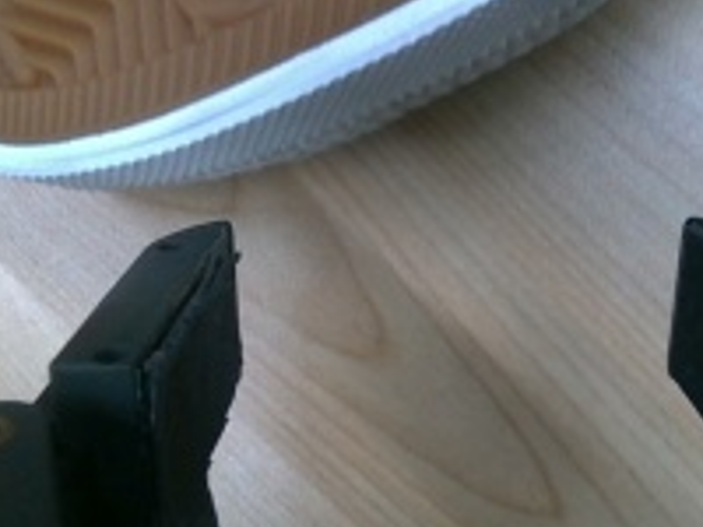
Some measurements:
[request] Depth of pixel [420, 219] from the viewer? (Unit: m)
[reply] It's 0.134 m away.
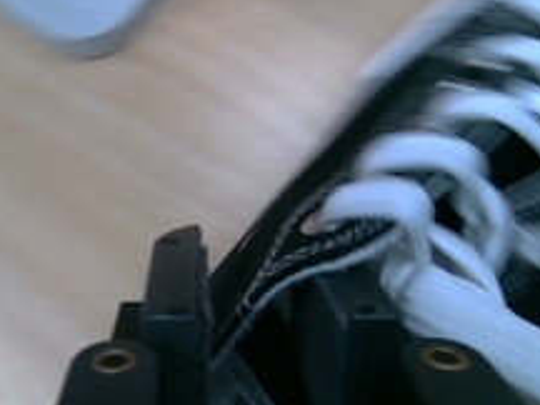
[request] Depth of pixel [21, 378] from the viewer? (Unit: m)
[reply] It's 0.152 m away.
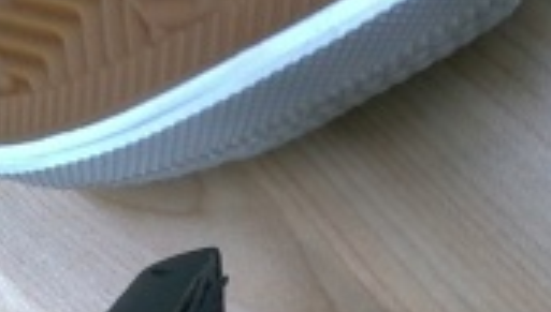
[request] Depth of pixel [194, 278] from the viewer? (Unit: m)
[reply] It's 0.090 m away.
